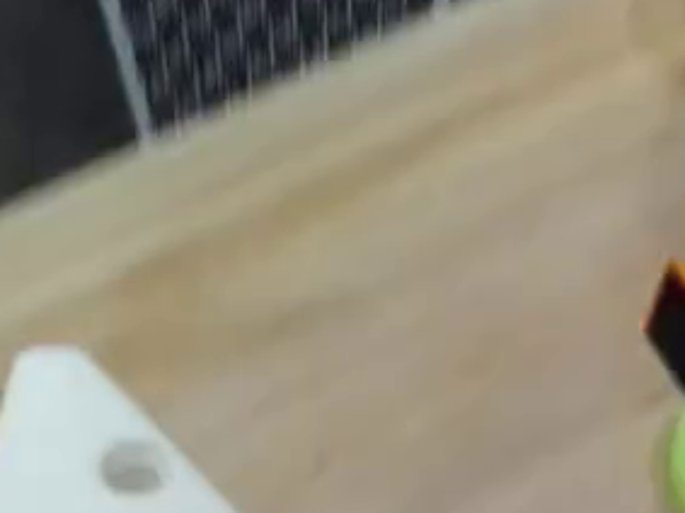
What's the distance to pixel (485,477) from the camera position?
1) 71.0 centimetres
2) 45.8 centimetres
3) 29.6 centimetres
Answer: 2
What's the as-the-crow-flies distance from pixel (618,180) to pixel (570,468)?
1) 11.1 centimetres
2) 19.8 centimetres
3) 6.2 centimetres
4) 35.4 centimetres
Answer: 2
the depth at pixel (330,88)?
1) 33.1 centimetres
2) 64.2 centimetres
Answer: 2
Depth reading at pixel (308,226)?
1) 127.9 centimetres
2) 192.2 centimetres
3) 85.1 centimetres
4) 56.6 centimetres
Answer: 4
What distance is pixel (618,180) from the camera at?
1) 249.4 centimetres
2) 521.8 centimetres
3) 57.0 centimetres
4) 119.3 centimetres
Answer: 3
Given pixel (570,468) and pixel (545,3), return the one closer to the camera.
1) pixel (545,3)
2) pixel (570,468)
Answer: 2
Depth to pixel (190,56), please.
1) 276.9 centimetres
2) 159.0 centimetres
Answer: 2
